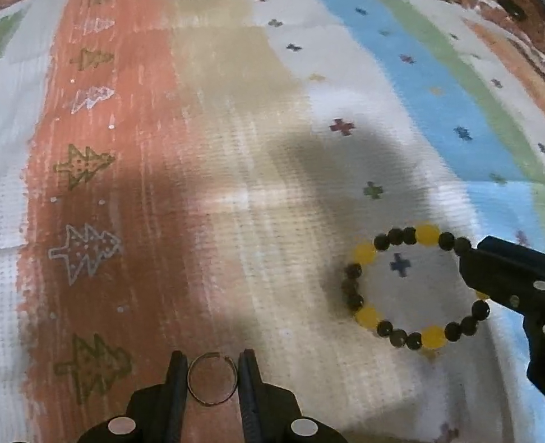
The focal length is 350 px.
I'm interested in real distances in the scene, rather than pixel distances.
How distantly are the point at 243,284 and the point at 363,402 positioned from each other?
9.4 centimetres

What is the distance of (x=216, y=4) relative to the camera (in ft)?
1.113

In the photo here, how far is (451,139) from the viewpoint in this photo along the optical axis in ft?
0.944

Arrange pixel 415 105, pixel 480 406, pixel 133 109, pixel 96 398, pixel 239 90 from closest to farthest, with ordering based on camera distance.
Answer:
pixel 96 398, pixel 480 406, pixel 133 109, pixel 239 90, pixel 415 105

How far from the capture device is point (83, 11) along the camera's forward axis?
12.16 inches

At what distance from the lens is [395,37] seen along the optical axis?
0.379 meters

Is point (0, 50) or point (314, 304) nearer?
point (314, 304)

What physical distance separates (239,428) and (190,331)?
5.6cm

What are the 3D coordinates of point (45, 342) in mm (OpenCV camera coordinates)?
(-117, 61, 143)

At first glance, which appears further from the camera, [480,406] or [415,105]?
[415,105]

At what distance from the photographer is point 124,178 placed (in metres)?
0.203

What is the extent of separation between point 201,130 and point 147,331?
0.467ft

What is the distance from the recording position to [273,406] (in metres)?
0.082

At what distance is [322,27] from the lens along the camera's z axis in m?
0.348

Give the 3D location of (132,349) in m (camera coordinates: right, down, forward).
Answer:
(-0.069, 0.063, 0.153)

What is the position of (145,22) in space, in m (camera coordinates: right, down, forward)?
(-0.119, -0.215, 0.302)

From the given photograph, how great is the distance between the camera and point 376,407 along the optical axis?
165 millimetres

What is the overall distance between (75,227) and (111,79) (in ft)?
0.472

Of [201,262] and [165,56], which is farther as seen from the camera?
[165,56]

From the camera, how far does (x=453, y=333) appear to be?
132mm

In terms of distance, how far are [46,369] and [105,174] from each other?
0.126 meters

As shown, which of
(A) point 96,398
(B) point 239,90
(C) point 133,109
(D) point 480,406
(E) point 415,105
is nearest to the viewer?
(A) point 96,398

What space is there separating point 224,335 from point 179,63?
9.01 inches
